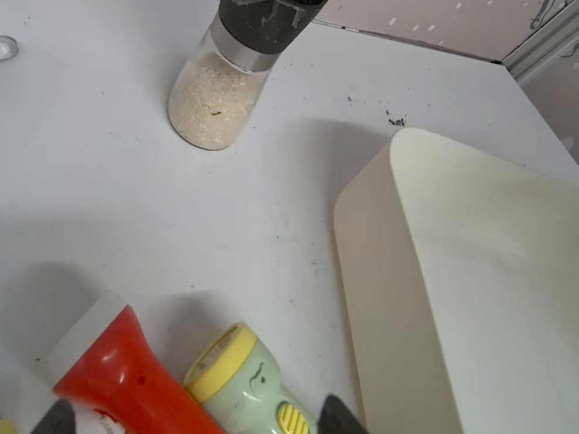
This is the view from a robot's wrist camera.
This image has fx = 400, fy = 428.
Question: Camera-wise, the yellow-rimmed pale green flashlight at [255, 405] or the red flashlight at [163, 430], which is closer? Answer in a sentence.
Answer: Of the yellow-rimmed pale green flashlight at [255, 405] and the red flashlight at [163, 430], the camera is closer to the red flashlight.

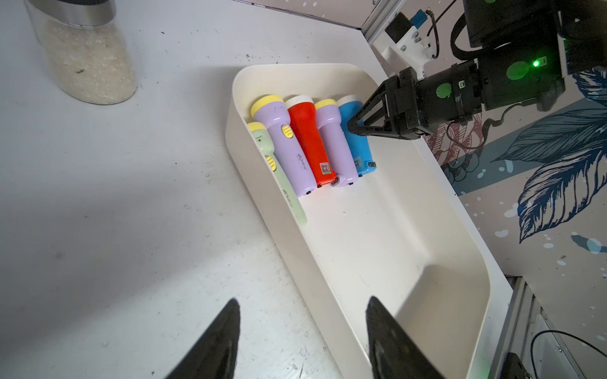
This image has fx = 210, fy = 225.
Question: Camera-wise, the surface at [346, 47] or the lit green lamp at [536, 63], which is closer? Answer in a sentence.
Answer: Of the surface at [346, 47] and the lit green lamp at [536, 63], the camera is closer to the lit green lamp at [536, 63].

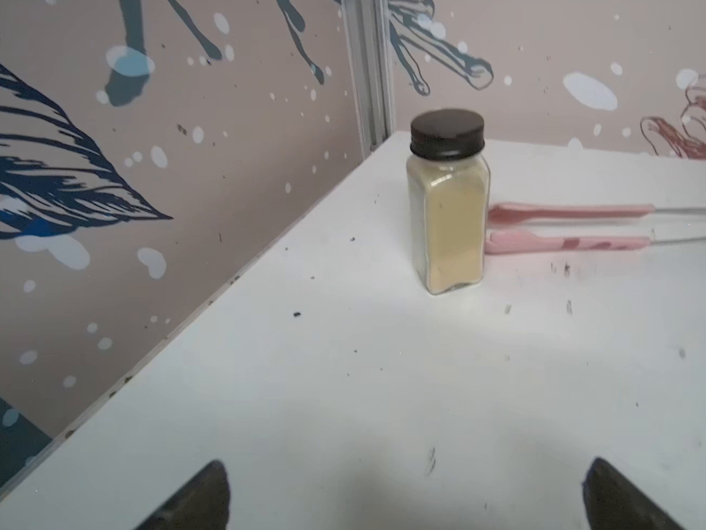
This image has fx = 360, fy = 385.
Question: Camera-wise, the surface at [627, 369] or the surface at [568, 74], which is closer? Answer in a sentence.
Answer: Of the surface at [627, 369] and the surface at [568, 74], the camera is closer to the surface at [627, 369].

